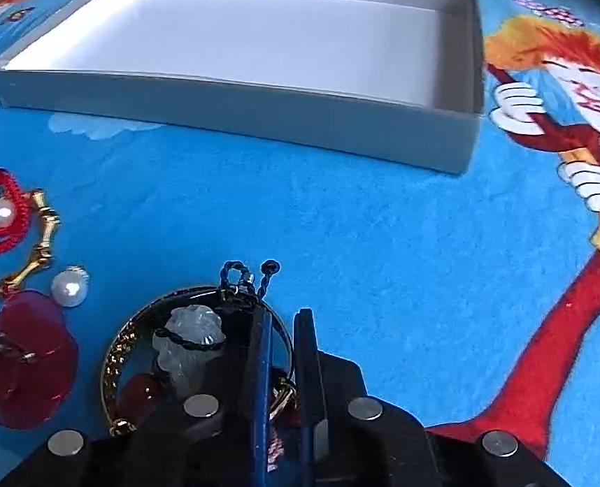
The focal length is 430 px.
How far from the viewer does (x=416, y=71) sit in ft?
0.705

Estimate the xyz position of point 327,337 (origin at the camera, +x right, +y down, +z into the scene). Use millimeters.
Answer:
(9, 31, 138)

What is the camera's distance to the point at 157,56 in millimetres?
242

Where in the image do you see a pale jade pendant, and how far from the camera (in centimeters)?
[189, 337], 11.0 centimeters

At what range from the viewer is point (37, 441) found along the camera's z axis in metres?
0.117

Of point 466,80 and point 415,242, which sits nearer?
point 415,242

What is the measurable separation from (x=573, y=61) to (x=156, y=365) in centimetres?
29.7

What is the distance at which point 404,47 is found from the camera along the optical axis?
231 mm

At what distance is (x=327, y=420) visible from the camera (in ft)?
0.262

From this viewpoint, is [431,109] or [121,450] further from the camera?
[431,109]

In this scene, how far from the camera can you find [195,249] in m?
0.161

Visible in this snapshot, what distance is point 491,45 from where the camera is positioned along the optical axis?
238 mm

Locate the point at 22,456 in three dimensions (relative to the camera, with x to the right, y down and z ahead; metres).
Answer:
(-0.095, 0.076, 0.114)

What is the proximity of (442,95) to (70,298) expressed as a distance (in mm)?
193

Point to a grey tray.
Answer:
(208, 102)

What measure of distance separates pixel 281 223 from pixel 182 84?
7.7 centimetres

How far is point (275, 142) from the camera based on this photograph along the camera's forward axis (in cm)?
19.2

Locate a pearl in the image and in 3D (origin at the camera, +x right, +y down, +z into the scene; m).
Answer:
(70,285), at (-0.084, 0.016, 0.142)

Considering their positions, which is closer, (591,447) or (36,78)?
(591,447)

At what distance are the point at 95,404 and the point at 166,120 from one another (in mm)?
136
